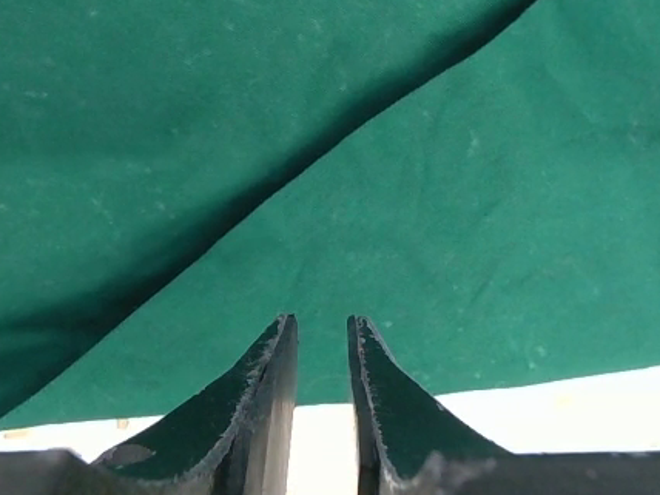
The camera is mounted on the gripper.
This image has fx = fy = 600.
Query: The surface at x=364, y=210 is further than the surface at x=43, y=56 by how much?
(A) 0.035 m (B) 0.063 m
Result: B
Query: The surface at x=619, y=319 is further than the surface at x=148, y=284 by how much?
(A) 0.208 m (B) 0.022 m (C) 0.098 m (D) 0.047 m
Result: C
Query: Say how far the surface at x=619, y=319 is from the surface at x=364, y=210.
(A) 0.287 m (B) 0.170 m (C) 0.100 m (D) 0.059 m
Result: B
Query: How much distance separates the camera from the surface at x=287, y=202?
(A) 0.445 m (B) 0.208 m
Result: B
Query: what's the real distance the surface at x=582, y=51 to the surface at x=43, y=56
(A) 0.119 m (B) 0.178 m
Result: B
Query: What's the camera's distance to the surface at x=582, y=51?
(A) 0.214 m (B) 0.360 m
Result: A
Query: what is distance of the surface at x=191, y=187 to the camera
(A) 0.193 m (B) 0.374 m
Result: A
